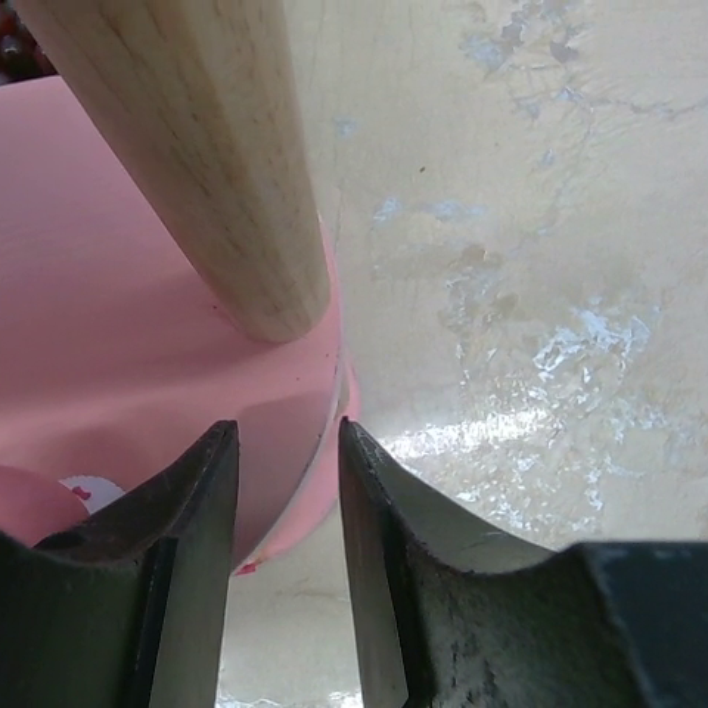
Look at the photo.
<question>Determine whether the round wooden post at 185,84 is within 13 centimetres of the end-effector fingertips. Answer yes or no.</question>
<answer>yes</answer>
